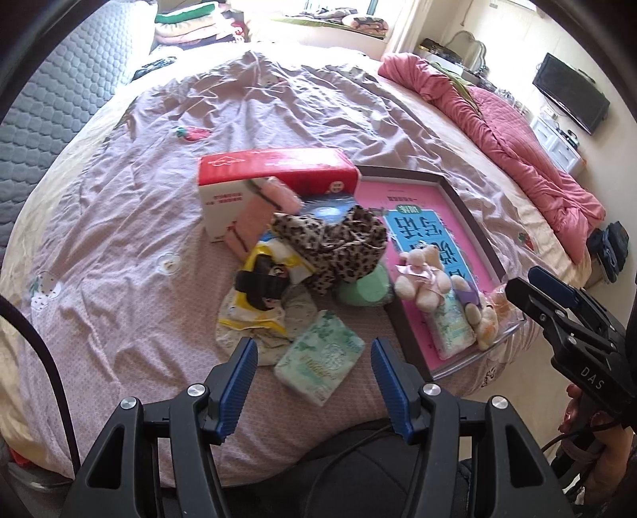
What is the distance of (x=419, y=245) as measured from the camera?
32.0 centimetres

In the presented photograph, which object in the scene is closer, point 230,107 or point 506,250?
point 506,250

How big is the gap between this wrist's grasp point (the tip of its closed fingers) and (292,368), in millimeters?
78

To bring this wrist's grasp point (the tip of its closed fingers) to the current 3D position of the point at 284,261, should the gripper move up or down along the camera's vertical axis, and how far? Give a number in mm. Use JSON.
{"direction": "up", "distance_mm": 49}

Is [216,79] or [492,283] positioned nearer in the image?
[492,283]

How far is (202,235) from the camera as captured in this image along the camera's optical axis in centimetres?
26.9

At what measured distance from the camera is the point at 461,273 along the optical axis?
317 mm

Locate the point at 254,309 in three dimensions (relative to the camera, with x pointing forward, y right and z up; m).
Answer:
(0.209, -0.054, -0.027)

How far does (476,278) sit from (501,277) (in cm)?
5.0

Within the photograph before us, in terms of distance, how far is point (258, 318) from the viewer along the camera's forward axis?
0.209m

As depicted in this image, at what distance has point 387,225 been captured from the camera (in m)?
0.327

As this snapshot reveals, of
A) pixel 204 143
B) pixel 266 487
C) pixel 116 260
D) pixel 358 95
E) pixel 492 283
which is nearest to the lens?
pixel 266 487

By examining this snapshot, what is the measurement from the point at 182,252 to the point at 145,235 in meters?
0.068

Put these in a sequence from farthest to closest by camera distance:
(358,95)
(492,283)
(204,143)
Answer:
1. (358,95)
2. (204,143)
3. (492,283)

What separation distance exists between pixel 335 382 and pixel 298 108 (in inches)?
21.65

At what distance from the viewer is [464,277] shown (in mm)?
317

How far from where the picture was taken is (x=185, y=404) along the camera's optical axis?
6.7 cm

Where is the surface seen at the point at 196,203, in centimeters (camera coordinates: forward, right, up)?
(29.6, -16.4, 10.4)

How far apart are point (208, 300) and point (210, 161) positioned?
0.499 ft

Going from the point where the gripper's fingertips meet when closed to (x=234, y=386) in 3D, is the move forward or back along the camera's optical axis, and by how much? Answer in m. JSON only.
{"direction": "back", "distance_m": 0.047}

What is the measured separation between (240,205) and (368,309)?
0.179 meters

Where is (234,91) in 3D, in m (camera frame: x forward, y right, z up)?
(0.454, -0.204, 0.471)

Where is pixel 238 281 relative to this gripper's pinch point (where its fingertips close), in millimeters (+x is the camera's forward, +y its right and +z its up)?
(79, -69, 33)

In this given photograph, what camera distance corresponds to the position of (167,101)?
1.299ft

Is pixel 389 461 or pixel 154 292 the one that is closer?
pixel 389 461

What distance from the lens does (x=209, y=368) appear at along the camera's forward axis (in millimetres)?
202

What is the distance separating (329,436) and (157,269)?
0.259 metres
